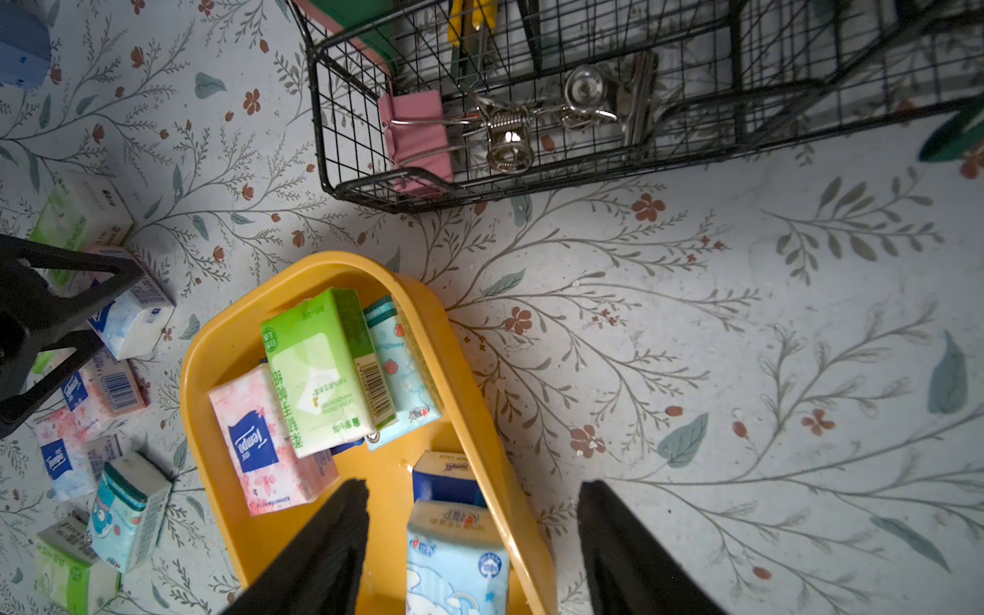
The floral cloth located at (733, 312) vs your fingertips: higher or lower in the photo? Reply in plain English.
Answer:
In the photo, the floral cloth located at (733, 312) appears higher than the fingertips.
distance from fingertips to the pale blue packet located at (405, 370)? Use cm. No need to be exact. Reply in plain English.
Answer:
Distance is 12cm.
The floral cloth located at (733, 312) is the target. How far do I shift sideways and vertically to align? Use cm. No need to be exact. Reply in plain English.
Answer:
13cm right and 0cm up to line up with the floral cloth located at (733, 312).
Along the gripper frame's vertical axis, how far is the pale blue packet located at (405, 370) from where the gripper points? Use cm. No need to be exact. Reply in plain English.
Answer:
The up/down offset of the pale blue packet located at (405, 370) from the tool axis, in the gripper's own frame, is 4cm down.
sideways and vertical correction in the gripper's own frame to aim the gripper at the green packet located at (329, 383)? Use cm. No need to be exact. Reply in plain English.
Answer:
Aligning the claw with the green packet located at (329, 383) in the gripper's frame takes 8cm left and 3cm down.
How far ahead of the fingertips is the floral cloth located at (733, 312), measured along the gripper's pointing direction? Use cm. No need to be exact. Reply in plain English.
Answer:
Still 10cm.
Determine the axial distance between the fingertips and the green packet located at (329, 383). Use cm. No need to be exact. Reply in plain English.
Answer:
8cm in the pointing direction.
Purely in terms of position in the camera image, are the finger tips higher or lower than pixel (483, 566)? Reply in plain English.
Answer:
The finger tips are higher in the camera image.
